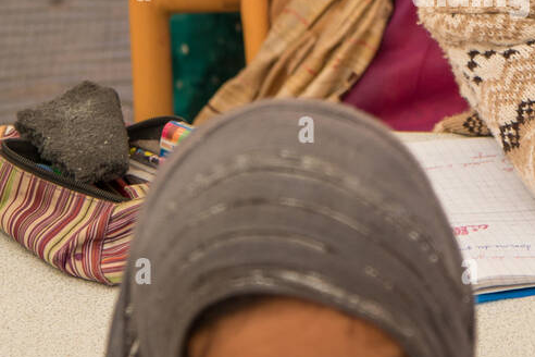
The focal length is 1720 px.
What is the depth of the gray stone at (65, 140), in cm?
153.4
